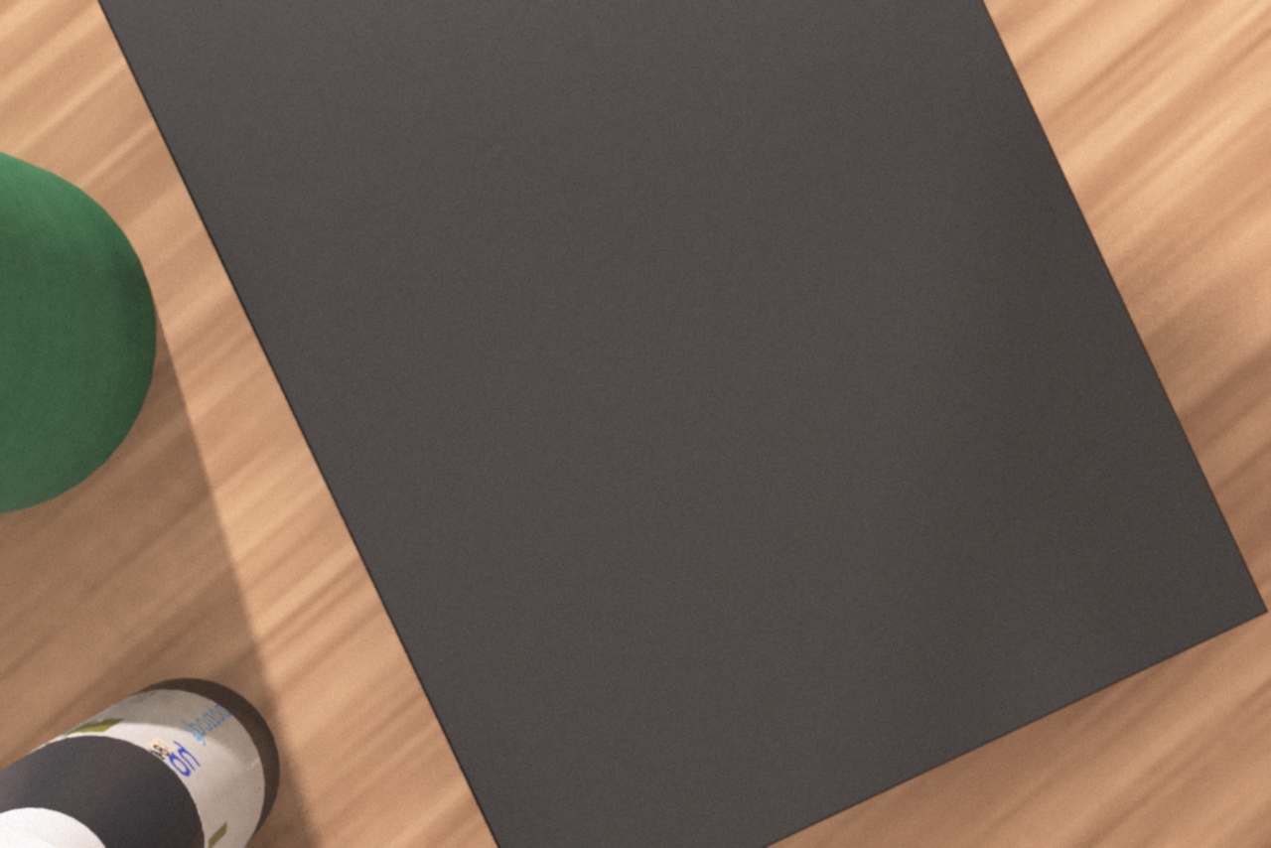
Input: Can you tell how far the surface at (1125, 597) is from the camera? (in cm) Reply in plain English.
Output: The depth at the surface at (1125, 597) is 31.3 cm.
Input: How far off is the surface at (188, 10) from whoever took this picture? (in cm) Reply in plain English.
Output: The distance from the camera to the surface at (188, 10) is 31.2 cm.
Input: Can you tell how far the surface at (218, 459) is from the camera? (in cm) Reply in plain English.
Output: The range from the camera to the surface at (218, 459) is 34.4 cm.
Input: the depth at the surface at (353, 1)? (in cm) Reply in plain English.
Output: The camera's distance to the surface at (353, 1) comes out to 31.2 cm.
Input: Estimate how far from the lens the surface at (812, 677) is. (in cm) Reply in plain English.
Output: From where the picture was taken, the surface at (812, 677) is about 31.3 cm away.
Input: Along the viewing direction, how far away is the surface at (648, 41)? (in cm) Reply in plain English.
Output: The surface at (648, 41) appears at a camera distance of 31.2 cm.
